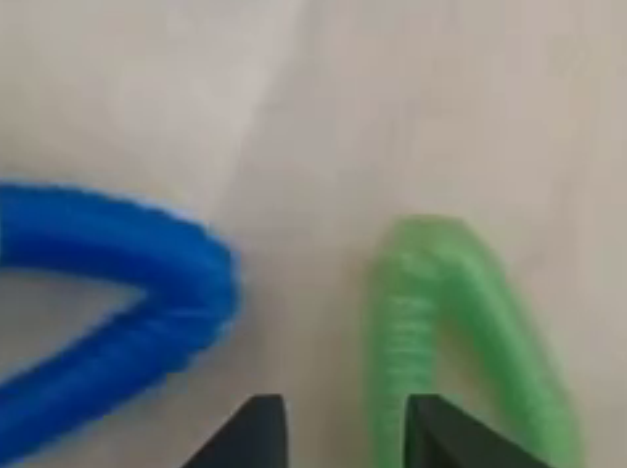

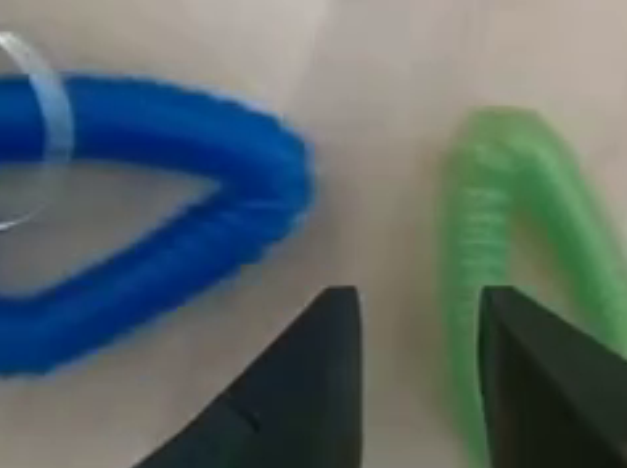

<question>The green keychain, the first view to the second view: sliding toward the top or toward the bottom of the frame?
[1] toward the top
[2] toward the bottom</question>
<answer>1</answer>
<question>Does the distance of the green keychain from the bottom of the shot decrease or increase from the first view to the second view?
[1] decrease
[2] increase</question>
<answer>2</answer>
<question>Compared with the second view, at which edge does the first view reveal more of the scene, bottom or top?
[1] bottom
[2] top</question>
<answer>2</answer>
